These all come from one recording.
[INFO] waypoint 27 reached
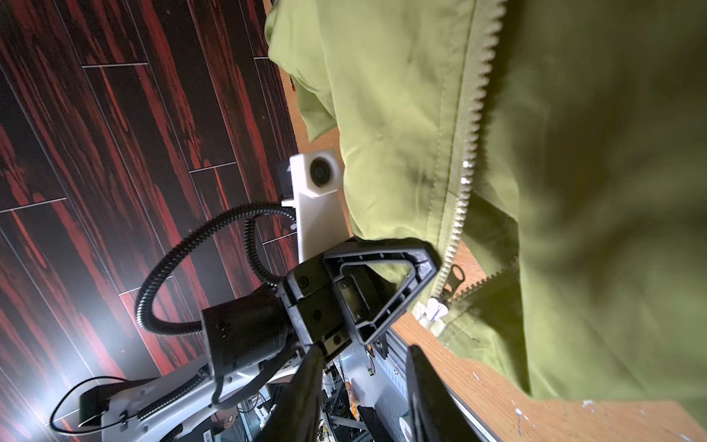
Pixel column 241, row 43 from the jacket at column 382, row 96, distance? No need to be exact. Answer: I get 28 inches.
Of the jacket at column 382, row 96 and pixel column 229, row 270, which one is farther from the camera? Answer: It's pixel column 229, row 270.
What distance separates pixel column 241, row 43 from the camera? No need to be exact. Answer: Around 25 inches.
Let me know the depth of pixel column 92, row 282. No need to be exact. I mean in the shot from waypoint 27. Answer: Maybe 22 inches.
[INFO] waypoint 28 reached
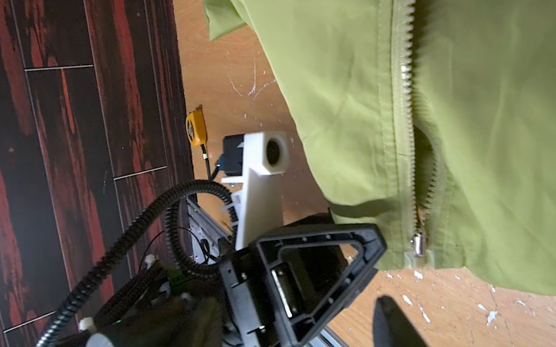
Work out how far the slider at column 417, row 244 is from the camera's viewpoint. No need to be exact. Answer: Somewhere near 8 inches.
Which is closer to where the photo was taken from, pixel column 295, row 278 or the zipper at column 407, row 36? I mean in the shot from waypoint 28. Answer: The zipper at column 407, row 36 is nearer the lens.
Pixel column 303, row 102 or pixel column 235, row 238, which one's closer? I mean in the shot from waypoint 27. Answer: Pixel column 303, row 102 is nearer the lens.
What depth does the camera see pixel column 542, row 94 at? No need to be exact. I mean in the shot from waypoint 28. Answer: It's about 5 inches away.
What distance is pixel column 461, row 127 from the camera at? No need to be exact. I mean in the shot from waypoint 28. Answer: 6 inches from the camera.
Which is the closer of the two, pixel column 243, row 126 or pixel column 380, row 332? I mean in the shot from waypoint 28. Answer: Pixel column 380, row 332 is the nearer one.
